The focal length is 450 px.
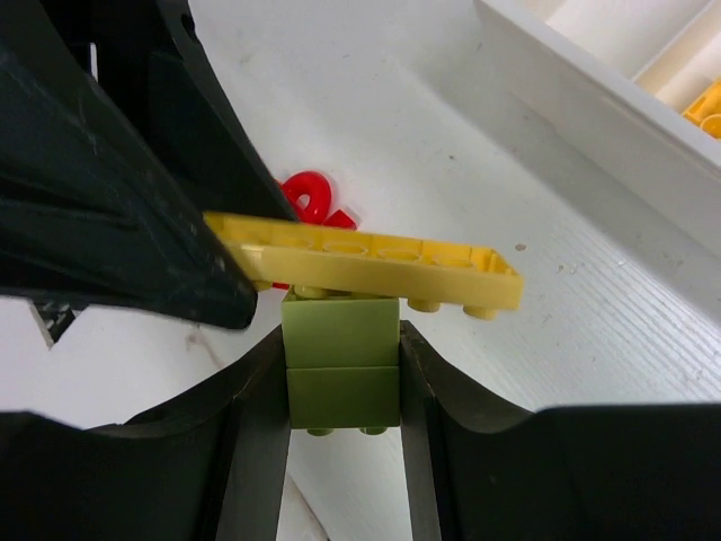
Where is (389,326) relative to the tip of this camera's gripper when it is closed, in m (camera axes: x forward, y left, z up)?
(-0.029, -0.012, 0.005)

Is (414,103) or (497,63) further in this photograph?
(414,103)

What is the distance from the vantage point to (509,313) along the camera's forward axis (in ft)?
0.835

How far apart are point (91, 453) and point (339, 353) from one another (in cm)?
8.3

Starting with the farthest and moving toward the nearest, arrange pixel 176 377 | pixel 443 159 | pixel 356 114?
pixel 176 377 → pixel 356 114 → pixel 443 159

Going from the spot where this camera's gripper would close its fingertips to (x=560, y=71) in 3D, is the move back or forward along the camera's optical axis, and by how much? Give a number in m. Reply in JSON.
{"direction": "forward", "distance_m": 0.034}

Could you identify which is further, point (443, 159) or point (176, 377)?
point (176, 377)

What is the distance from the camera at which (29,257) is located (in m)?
0.106

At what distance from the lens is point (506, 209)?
262mm

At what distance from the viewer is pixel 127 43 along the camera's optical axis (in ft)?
0.417

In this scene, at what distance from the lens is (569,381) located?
0.788ft

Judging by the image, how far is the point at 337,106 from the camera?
0.309 meters

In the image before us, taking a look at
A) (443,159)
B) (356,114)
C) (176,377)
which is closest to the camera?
(443,159)

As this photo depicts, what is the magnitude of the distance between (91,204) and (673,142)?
0.608 feet

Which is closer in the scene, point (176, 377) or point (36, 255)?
point (36, 255)

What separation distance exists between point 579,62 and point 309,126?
0.192 meters

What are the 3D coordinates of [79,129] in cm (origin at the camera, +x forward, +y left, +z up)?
(8.8, 5.7, 2.9)

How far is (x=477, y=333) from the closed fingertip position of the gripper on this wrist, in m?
0.133

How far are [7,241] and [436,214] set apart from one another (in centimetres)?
21.7

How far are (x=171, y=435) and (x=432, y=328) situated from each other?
0.730ft

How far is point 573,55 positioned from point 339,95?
17.7cm

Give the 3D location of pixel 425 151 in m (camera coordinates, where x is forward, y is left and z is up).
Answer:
(0.283, -0.040, 0.078)

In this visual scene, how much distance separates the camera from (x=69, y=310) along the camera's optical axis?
377mm

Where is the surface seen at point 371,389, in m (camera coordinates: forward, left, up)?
(0.124, -0.002, -0.032)

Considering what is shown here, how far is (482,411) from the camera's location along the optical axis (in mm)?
75

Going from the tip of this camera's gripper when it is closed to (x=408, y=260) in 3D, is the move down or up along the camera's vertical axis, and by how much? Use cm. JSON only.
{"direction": "up", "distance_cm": 2.3}

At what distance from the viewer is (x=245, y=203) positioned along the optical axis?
0.142 metres
